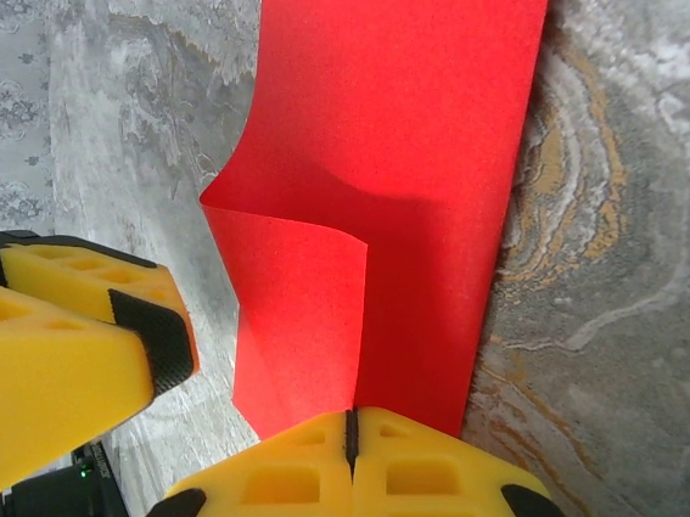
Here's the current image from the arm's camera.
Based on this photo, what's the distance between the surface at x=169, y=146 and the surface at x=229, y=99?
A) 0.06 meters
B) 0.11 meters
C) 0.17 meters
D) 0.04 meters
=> A
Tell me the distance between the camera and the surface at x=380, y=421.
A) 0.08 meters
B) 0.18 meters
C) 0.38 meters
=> A
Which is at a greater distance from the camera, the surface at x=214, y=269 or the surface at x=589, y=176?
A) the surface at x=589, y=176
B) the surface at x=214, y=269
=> B
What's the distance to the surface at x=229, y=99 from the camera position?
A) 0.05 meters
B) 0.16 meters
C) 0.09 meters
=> B
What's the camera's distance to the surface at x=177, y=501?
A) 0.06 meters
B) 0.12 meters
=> A
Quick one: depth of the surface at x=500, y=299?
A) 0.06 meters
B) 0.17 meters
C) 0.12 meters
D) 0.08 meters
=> D
